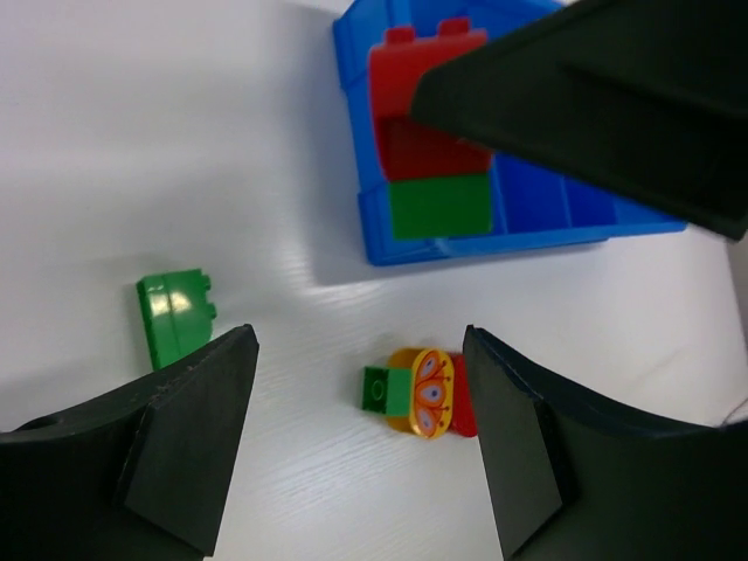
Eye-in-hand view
Q: I want to know how far the blue tray is from the camera. Answer in mm. No need to be exact. Digits only.
A: 399
Q: Can you estimate how wide the green lego brick @ [435, 207] actually is? Answer in mm. No need to be exact. Digits only.
A: 18
Q: how far away is the green lego brick @ [435, 207] from the camera in this shot
Answer in mm. No need to be exact. Digits only.
A: 141
Q: i need the depth for the red lego @ [416, 151]
Answer in mm. No need to be exact. Digits only.
A: 131
Q: What is the true length of the green lego brick @ [435, 207], not its size in pixels? Answer in mm. No need to be exact. Digits only.
A: 31
